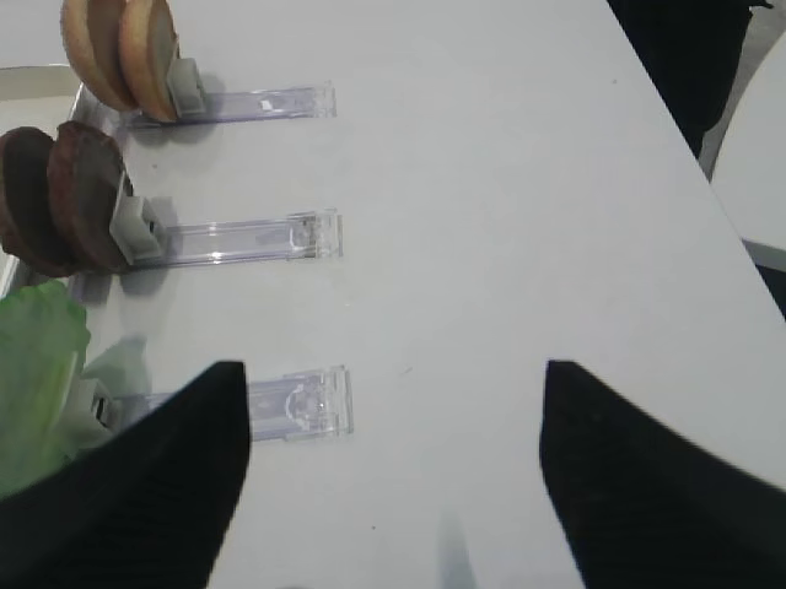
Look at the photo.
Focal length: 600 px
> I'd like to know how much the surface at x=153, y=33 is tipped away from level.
87°
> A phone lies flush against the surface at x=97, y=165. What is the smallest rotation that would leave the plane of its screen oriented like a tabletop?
89°
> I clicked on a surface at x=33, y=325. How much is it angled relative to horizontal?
85°
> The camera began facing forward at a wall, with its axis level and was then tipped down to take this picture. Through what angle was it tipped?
55°
